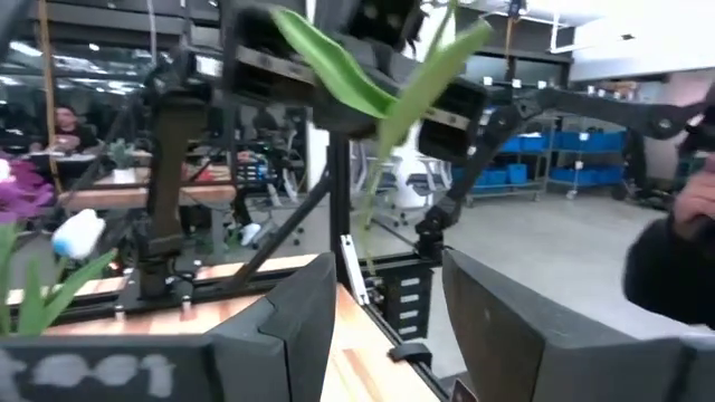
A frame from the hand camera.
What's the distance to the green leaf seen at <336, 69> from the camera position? 0.16 m
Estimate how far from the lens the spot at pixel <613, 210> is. 4.96 m
